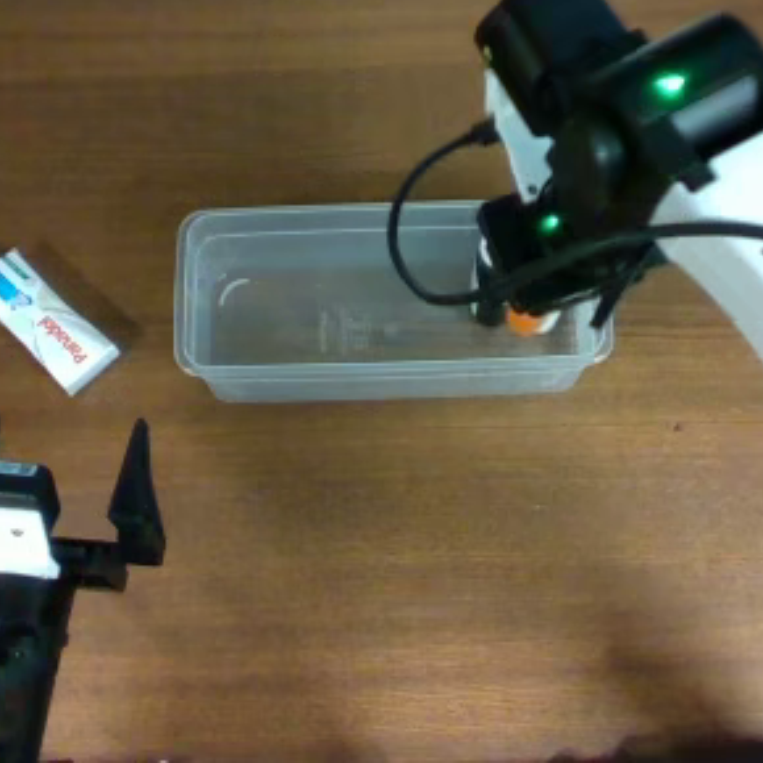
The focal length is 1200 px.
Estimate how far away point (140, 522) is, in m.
0.697
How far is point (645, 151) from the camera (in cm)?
47.8
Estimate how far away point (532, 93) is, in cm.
57.8
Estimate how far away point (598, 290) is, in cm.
66.1
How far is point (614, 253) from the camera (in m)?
0.614
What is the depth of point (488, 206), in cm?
65.9
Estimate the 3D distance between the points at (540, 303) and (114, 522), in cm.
27.6
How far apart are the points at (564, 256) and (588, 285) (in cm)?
2.7
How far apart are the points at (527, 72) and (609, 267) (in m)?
0.122
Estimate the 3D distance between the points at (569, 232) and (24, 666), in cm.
38.7
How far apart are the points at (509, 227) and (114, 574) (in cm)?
31.2
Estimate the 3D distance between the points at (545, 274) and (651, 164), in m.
0.178
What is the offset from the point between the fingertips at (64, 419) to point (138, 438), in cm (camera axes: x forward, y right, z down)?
-2.0, 5.1, 0.9
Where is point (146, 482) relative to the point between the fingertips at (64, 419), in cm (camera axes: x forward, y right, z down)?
-1.1, 5.4, 3.8
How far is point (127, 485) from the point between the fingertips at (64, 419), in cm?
7.8
